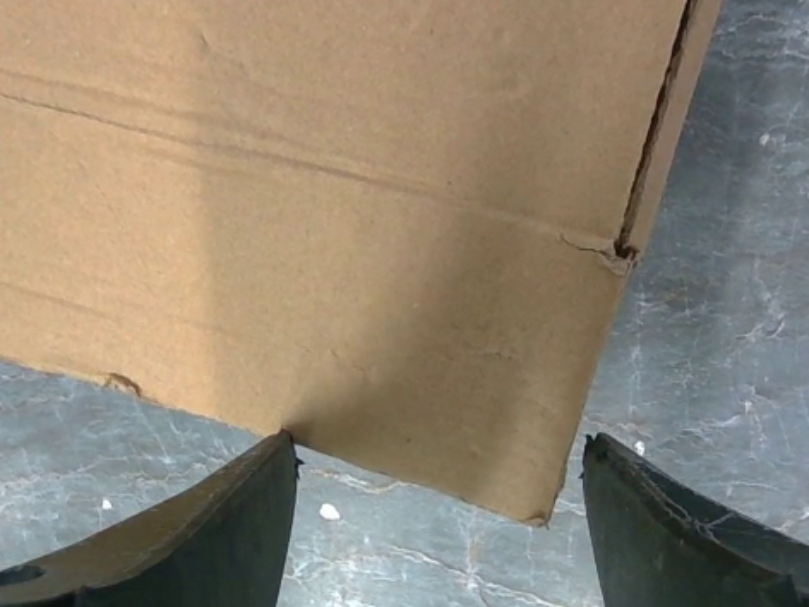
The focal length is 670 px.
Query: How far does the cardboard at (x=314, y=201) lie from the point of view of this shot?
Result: 128 mm
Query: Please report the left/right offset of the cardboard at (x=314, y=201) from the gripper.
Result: 23 mm left
